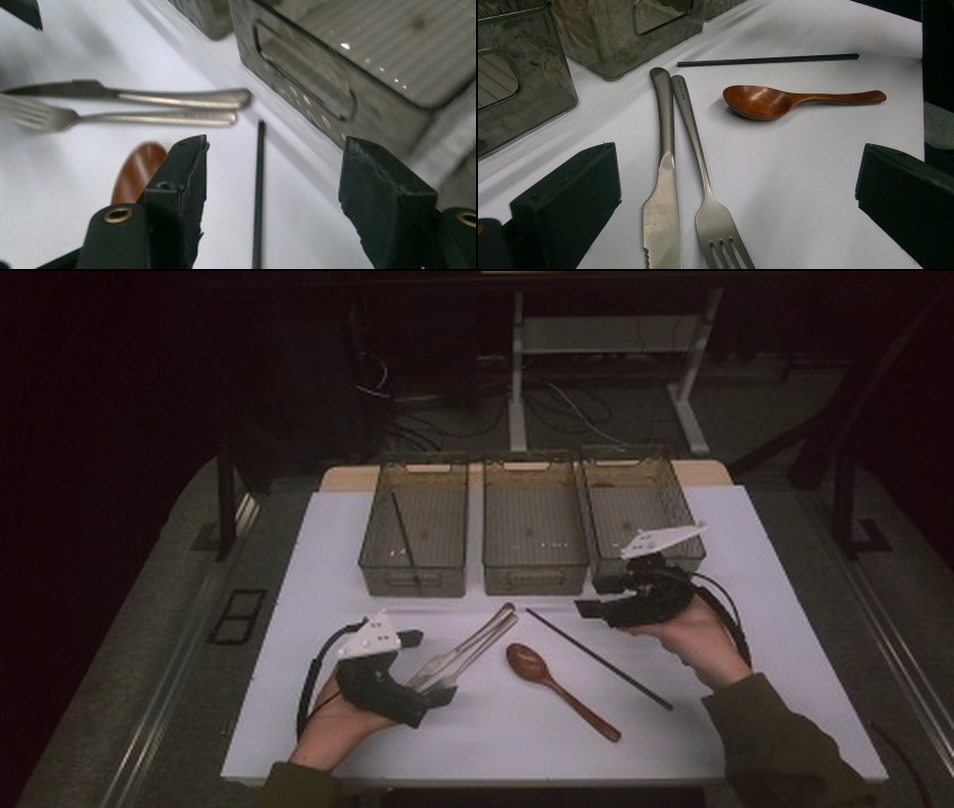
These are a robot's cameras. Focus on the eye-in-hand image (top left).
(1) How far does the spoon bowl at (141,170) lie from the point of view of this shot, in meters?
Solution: 0.202 meters
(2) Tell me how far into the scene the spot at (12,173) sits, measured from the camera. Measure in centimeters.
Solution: 24.4 centimeters
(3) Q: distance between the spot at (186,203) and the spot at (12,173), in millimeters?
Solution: 233 millimeters
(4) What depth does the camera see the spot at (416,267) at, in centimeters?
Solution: 7.4 centimeters
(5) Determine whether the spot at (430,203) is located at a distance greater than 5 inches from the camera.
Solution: no
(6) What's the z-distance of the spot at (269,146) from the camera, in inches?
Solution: 8.5 inches
